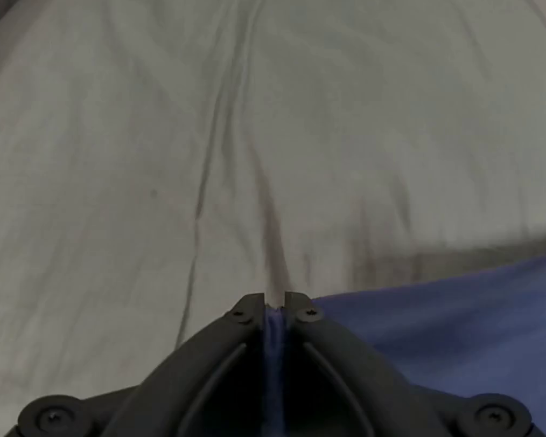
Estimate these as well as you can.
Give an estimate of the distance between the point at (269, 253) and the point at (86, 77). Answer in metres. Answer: about 0.275 metres
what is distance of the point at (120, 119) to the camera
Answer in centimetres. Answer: about 24.6 centimetres
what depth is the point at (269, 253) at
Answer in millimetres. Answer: about 202 millimetres
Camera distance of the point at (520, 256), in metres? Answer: about 0.192 metres
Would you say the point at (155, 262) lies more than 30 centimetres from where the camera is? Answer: no
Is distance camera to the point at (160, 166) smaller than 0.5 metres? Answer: yes
